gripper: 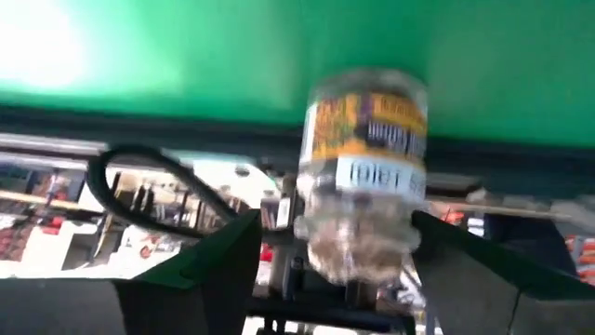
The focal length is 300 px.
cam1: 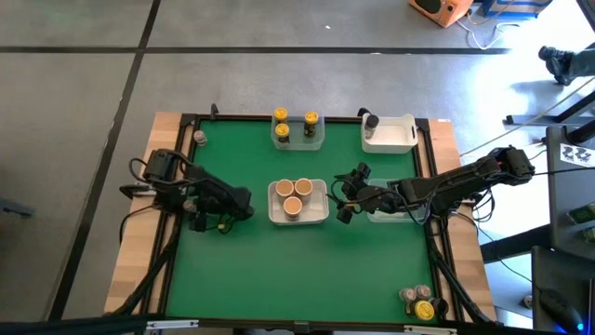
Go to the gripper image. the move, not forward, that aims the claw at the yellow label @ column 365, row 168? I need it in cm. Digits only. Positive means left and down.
[-0.8, -2.8]

